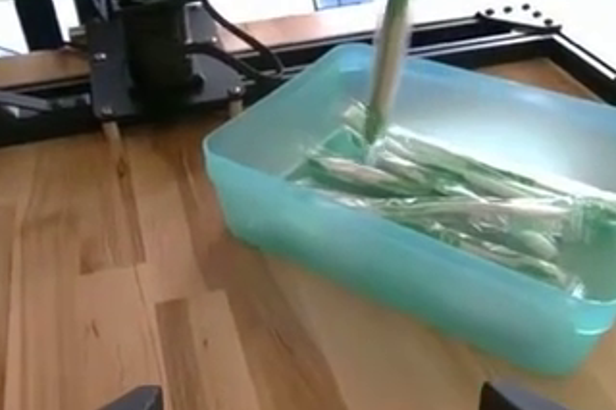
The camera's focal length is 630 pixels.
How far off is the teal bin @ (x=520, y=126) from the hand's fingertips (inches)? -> 15.6
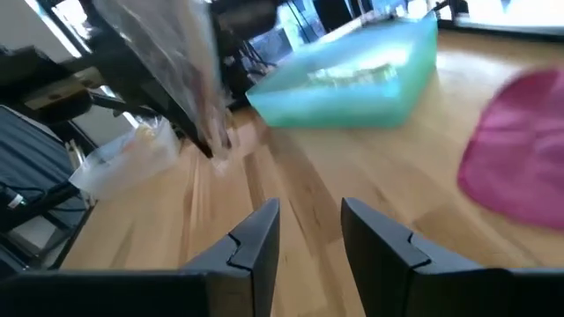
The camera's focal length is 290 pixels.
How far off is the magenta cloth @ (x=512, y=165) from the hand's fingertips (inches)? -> 8.5
